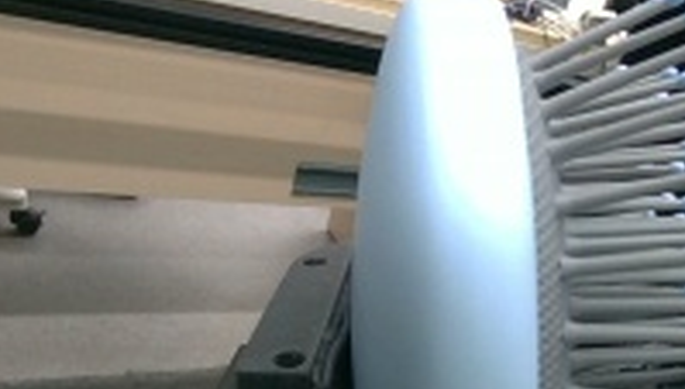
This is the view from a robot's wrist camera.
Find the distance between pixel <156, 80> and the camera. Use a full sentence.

Pixel <156, 80> appears at a camera distance of 126.9 centimeters.

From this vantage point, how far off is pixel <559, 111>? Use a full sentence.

Pixel <559, 111> lies at roughly 9.3 centimeters from the camera.

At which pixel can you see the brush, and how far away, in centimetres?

<452, 345>, 6.6 centimeters

